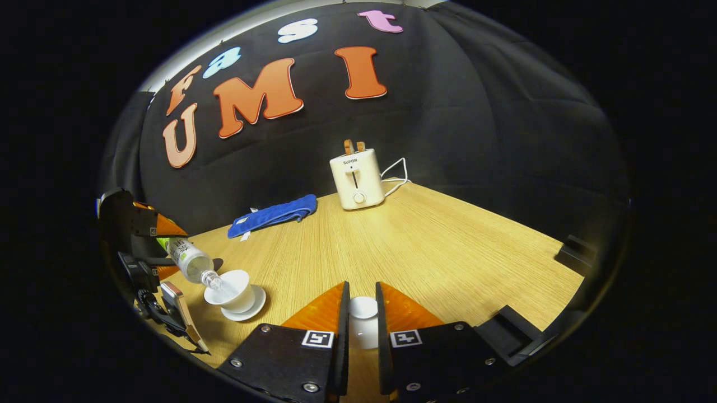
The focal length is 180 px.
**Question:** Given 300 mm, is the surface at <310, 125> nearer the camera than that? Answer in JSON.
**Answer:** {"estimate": false}

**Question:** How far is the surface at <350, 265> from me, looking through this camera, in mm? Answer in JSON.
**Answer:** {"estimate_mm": 277}

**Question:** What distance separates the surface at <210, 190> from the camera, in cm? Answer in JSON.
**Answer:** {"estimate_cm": 64.2}

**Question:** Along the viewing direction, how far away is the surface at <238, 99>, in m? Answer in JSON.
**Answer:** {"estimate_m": 0.507}

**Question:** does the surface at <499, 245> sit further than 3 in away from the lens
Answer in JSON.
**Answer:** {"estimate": true}

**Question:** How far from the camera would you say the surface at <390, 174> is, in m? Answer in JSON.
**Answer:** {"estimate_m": 0.818}

